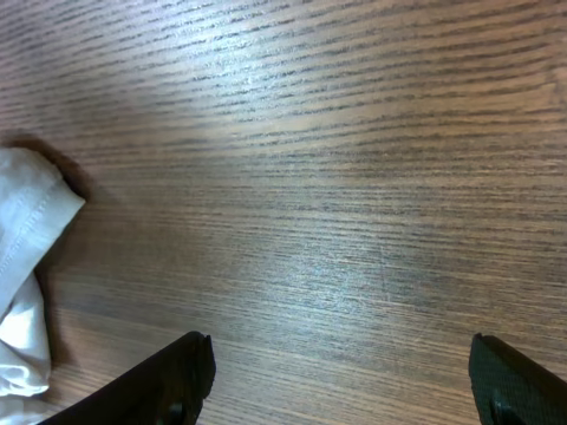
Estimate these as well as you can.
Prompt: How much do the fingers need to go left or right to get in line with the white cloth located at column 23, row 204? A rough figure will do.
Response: 6 in left

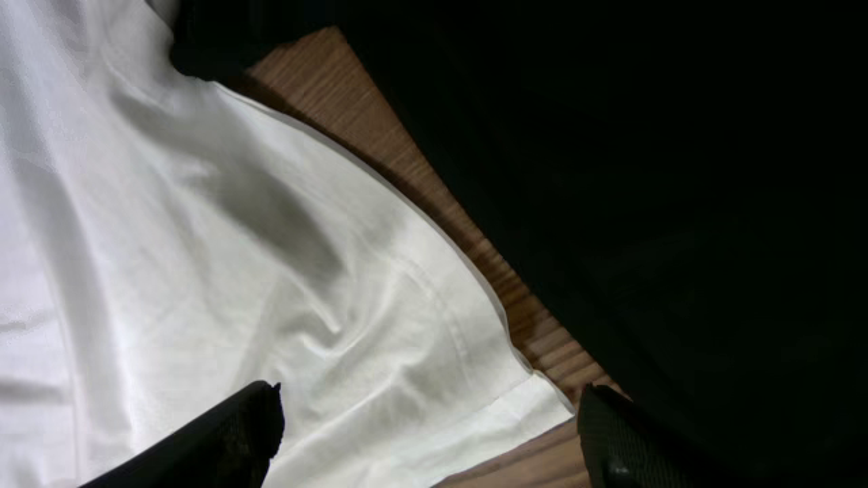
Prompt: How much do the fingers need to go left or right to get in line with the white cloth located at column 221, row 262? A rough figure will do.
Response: 4 in left

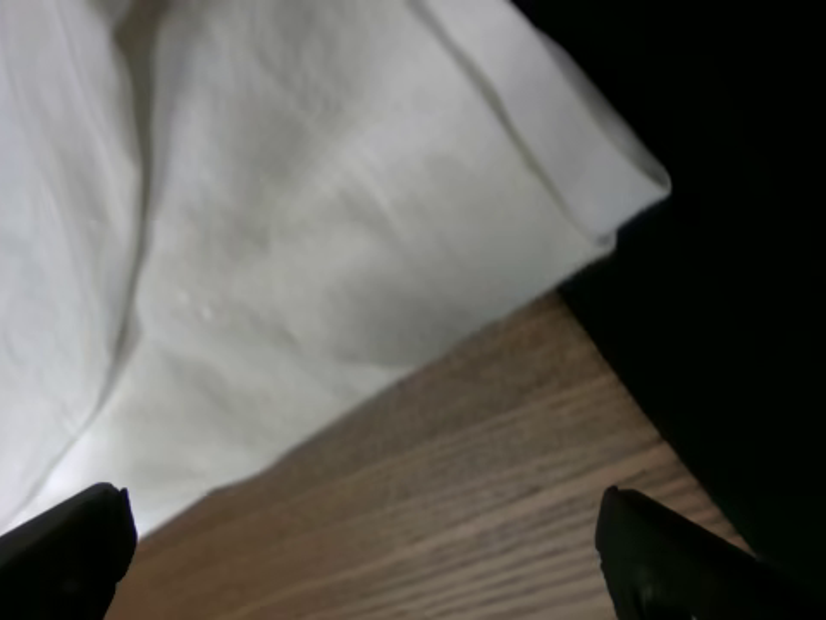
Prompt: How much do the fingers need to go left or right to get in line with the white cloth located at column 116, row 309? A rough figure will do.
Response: 3 in left

